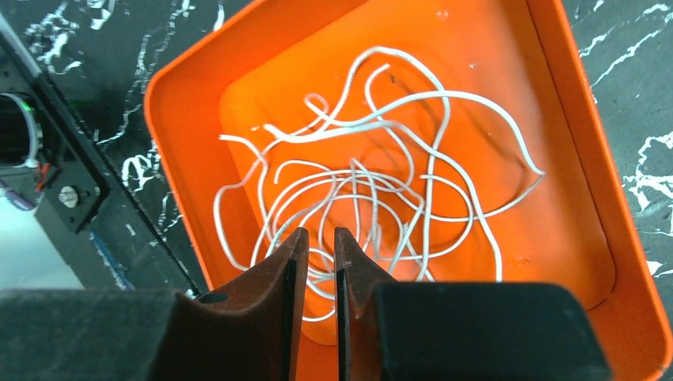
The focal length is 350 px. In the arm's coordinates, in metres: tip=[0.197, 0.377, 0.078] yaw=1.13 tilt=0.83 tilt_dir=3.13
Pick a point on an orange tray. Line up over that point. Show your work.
Orange tray: at (496, 47)
Going straight down, the gripper lands at: (363, 211)
Error right in the picture ~ 0.067 m
Error up in the picture ~ 0.083 m
Picture right, in the arm's axes = (cos(yaw), sin(yaw)) = (cos(1.13), sin(1.13)) = (0.427, 0.904)
Picture up, in the arm's axes = (-sin(yaw), cos(yaw)) = (-0.904, 0.427)
Move = error right * picture right + error up * picture up = 0.067 * (0.427, 0.904) + 0.083 * (-0.904, 0.427) = (-0.046, 0.096) m
Target = tip + move = (0.197, 0.377) + (-0.046, 0.096) = (0.151, 0.473) m
Length of the move = sqrt((-0.046)**2 + 0.096**2) = 0.106 m
Lined up before moving (within 0.02 m)? 0.106 >= 0.02, so no
